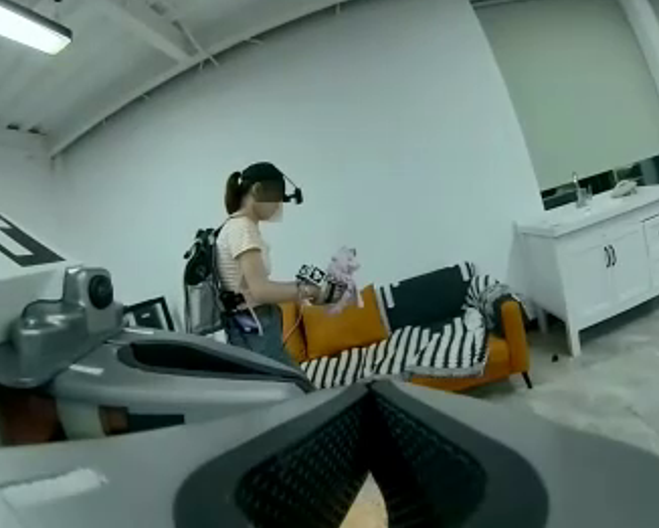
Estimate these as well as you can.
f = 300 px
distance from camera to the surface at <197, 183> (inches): 91
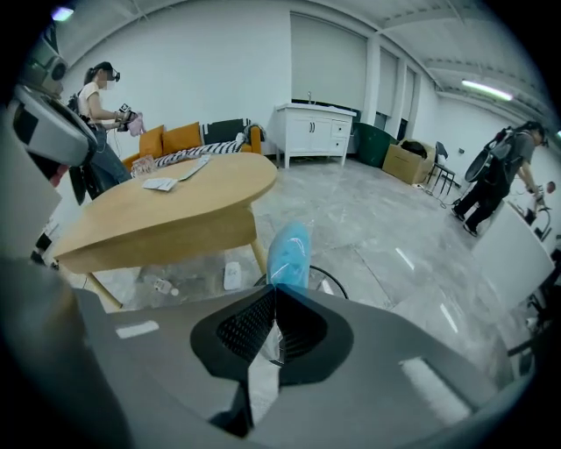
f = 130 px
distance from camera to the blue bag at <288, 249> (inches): 5
